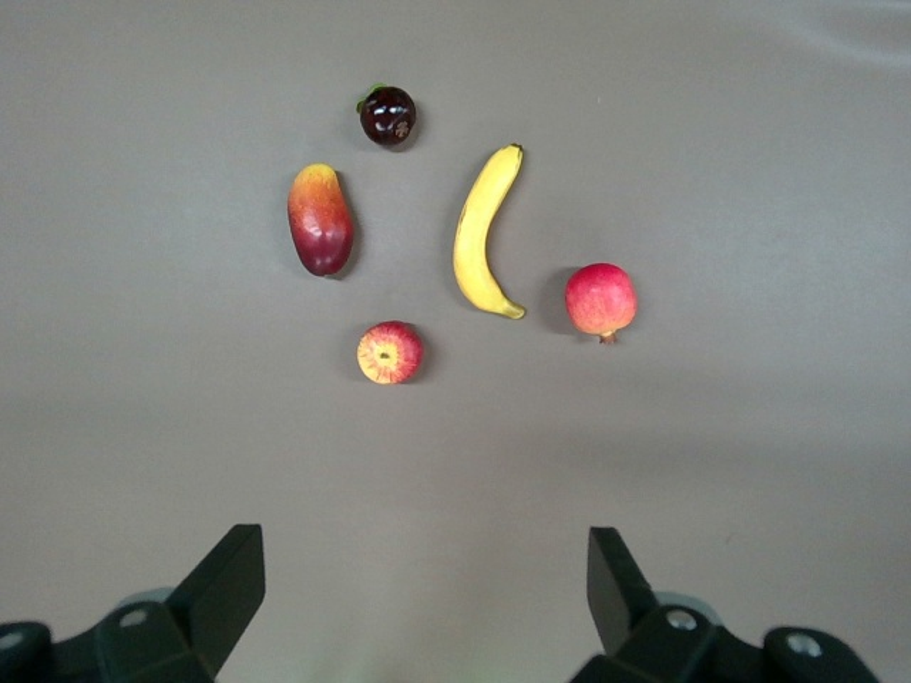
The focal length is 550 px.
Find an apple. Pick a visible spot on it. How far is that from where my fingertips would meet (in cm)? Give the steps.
Where the fingertips would meet: at (425, 556), depth ≈ 16.4 cm
Apple: at (390, 349), depth ≈ 58.9 cm
Forward = object depth − fingertip depth = 58.9 − 16.4 = 42.5 cm
Right of the fingertips ≈ -6.4 cm
Down from the fingertips ≈ -6.0 cm
Straight-line distance = √(forward² + right² + down²) = √(42.5² + (-6.4)² + (-6.0)²) = 43.4 cm
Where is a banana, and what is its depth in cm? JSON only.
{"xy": [478, 285], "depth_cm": 61.2}
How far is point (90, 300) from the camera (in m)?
0.66
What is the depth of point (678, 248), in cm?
63.1
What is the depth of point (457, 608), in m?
0.69
